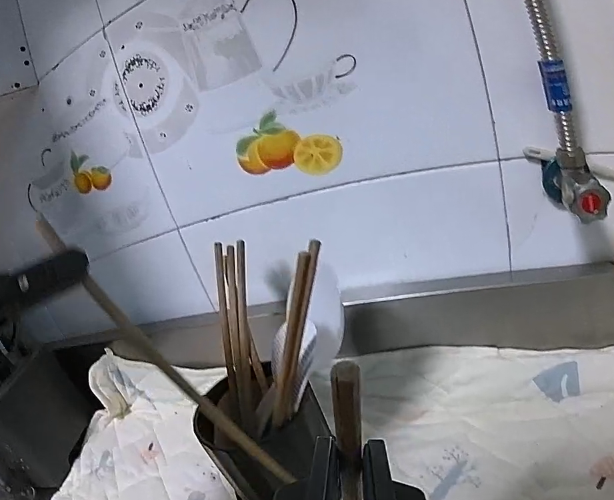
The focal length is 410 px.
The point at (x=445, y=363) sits 0.370 m from the camera.
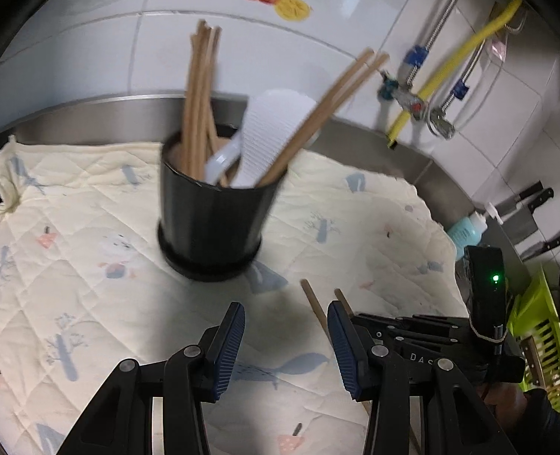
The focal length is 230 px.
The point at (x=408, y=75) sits 0.272 m from the camera.
